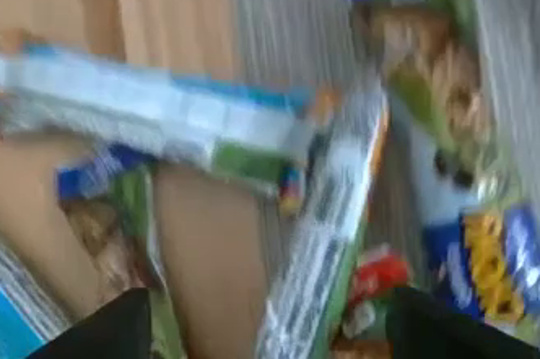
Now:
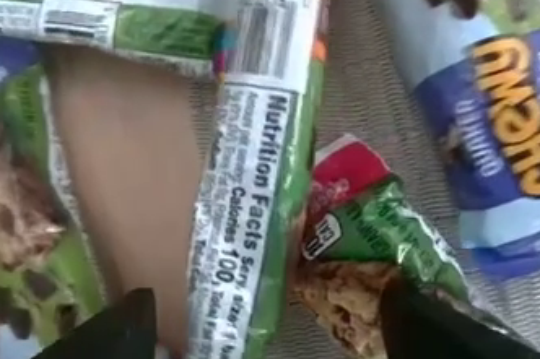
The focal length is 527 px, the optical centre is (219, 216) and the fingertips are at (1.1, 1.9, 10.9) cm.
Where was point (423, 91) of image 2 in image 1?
[426, 236]
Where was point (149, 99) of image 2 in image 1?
[225, 200]
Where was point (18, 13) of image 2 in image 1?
[142, 135]
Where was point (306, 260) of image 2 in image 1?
[347, 339]
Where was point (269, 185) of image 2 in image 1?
[321, 300]
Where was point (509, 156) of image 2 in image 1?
[479, 295]
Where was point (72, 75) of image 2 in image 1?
[168, 172]
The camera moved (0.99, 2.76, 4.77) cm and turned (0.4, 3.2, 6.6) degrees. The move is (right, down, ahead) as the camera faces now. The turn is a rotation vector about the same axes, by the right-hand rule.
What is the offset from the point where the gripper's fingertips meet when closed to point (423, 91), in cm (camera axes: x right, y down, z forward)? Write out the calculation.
In image 1: (426, 236)
Lens distortion: small
Corrected for the turn = (426, 236) rotated by (-0.4, -3.2, -6.6) degrees = (394, 217)
Parallax in y = 217 − 91 = 126 px
Pixels from centre = 217 − 216 = 1 px
Depth = (focal length × move down − pixels from centre × move ahead) ÷ parallax = (527 × 2.76 − 1 × 4.77) ÷ 126 = (1454.52 − 4.77) ÷ 126 = 1449.75 ÷ 126 = 11.5 cm
Right of the camera = (x − centre x) × depth ÷ focal length = (423 − 219) × 11.5 ÷ 527 = 4.5 cm
Down from the camera = (y − centre y) × depth ÷ focal length = (91 − 216) × 11.5 ÷ 527 = -2.7 cm
Offset = (right, down, depth) − fingertips = (4.5, -2.7, 11.5) − (1.1, 1.9, 10.9) = (3.4, -4.6, 0.6) cm
Between the fingers? no
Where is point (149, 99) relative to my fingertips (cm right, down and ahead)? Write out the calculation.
In image 1: (225, 200)
Lens distortion: small
Corrected for the turn = (225, 200) rotated by (-0.4, -3.2, -6.6) degrees = (194, 205)
Parallax in y = 205 − 99 = 106 px
Pixels from centre = 205 − 216 = -11 px
Depth = (focal length × move down − pixels from centre × move ahead) ÷ parallax = (527 × 2.76 − (-11) × 4.77) ÷ 106 = (1454.52 − (-52.47)) ÷ 106 = 1506.99 ÷ 106 = 14.2 cm
Right of the camera = (x − centre x) × depth ÷ focal length = (149 − 219) × 14.2 ÷ 527 = -1.9 cm
Down from the camera = (y − centre y) × depth ÷ focal length = (99 − 216) × 14.2 ÷ 527 = -3.2 cm
Offset = (right, down, depth) − fingertips = (-1.9, -3.2, 14.2) − (1.1, 1.9, 10.9) = (-3.0, -5.1, 3.3) cm
Between the fingers? no
